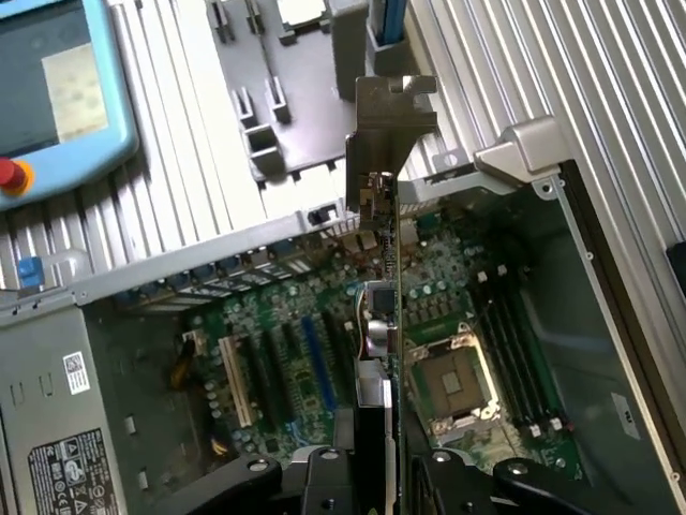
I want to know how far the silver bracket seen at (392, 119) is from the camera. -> I'd say 12.0 centimetres.
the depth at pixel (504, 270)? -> Around 39.9 centimetres.
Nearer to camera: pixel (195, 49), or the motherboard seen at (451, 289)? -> It looks like the motherboard seen at (451, 289) is nearer.
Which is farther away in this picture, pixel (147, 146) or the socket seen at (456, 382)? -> Pixel (147, 146) is the more distant one.
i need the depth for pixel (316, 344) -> 41.3 centimetres, roughly.
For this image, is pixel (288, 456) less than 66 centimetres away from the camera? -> Yes
